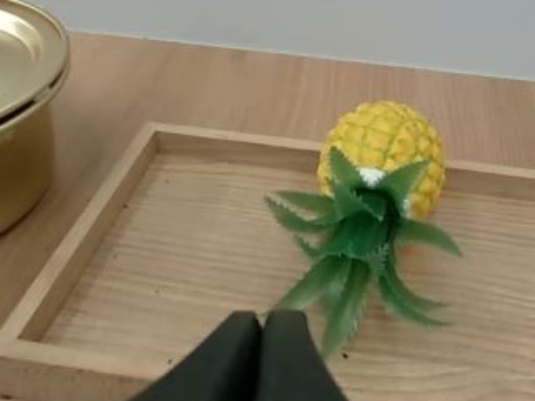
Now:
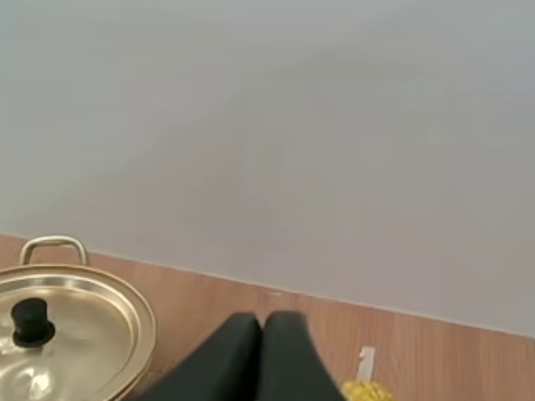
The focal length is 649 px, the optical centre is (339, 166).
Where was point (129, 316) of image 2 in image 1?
[28, 40]
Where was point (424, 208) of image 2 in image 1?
out of view
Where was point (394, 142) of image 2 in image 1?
out of view
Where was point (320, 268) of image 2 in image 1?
[312, 13]
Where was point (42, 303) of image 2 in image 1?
out of view
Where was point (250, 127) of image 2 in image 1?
out of view
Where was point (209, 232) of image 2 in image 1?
out of view
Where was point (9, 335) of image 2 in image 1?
out of view
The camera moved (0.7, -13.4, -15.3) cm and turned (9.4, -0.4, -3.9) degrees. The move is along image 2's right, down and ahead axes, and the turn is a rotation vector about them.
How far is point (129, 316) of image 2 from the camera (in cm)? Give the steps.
In image 1: (28, 40)
Lens distortion: small
Without the rotation = (28, 40) rotated by (-9.4, 0.4, 3.9) degrees = (45, 128)
Parallax in y = 128 - 316 = -188 px
Pixels from centre = 128 - 166 = -38 px
Depth = (focal length × move down - pixels from centre × move ahead) / parallax = (649 × (-13.4) - (-38) × (-15.3)) / (-188) = (-8696.6 - 581.4) / (-188) = -9278 / (-188) = 49.4 cm
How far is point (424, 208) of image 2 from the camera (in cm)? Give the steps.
In image 1: out of view, so can't triangulate
Estimated depth ≈ 58.8 cm
